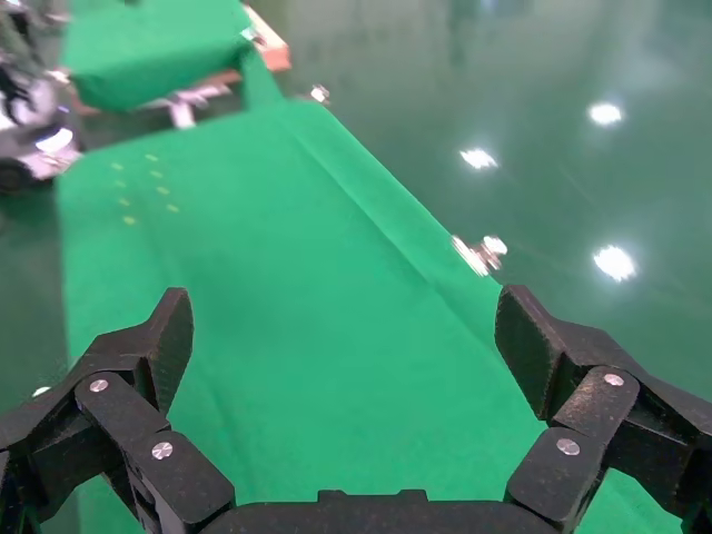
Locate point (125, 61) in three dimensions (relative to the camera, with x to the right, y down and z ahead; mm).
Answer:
(-551, -490, 1113)

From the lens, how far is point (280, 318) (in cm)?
65.3

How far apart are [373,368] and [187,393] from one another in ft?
0.762

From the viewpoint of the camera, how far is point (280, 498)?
0.503 meters

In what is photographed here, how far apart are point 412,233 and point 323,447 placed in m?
0.357

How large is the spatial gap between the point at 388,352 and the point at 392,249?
178 mm

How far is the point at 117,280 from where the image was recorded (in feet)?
2.290

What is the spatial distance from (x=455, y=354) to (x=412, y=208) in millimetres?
277

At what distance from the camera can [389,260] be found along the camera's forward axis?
0.718m

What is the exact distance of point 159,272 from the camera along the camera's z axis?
2.330ft

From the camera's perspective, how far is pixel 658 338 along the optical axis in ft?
2.035

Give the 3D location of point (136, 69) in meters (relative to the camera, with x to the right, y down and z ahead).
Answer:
(-0.532, -0.479, 1.132)

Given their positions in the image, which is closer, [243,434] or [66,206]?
[243,434]

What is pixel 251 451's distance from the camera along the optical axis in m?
0.538

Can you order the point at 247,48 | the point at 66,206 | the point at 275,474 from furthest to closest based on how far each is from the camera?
the point at 247,48
the point at 66,206
the point at 275,474

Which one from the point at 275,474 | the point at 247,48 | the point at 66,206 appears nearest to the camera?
the point at 275,474

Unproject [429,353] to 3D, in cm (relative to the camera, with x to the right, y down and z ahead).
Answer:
(9.0, 10.7, 61.2)

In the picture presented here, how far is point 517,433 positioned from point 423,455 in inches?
4.20

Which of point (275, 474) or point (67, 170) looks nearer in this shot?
point (275, 474)

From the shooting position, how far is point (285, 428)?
55.4 centimetres

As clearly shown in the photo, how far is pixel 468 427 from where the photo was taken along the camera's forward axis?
54.8cm

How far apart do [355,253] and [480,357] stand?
0.237 metres
